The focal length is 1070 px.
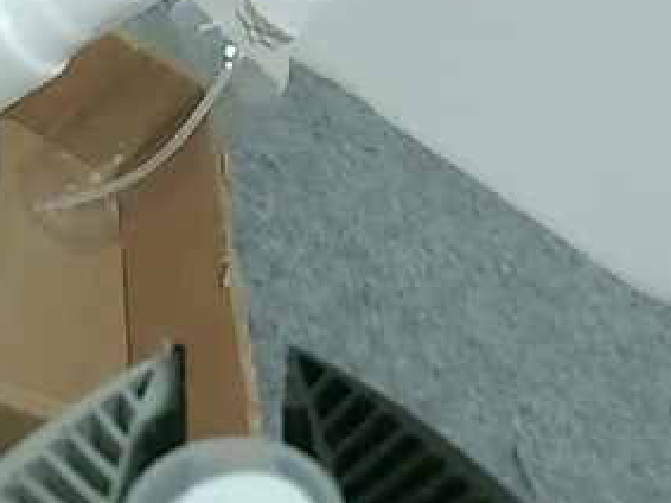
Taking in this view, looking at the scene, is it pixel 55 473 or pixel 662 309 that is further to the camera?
pixel 662 309

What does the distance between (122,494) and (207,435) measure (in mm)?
205

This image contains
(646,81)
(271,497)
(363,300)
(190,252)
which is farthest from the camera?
(646,81)

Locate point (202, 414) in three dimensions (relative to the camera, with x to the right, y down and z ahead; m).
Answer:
(-0.039, 0.048, 0.313)

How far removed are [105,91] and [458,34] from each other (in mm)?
264

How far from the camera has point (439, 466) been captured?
0.107m

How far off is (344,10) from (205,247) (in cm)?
24.1

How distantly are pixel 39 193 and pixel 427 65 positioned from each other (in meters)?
0.284

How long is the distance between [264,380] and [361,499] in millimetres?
284

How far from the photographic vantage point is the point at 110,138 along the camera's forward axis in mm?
370

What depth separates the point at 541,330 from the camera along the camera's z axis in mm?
601

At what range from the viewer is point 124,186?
0.377 m

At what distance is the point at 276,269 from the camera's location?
1.435 feet

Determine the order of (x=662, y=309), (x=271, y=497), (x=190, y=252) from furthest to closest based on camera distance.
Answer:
(x=662, y=309) > (x=190, y=252) > (x=271, y=497)

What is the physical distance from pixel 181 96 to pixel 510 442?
0.242m

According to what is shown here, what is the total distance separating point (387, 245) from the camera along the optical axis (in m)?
0.524

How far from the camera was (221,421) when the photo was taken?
1.008 feet

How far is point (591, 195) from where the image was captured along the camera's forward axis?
2.212ft

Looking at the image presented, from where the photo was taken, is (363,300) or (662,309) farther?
(662,309)

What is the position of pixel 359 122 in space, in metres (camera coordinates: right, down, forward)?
(0.013, -0.070, 0.582)

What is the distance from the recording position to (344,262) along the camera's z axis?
1.592 ft

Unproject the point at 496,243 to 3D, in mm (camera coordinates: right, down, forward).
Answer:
(95, -5, 629)
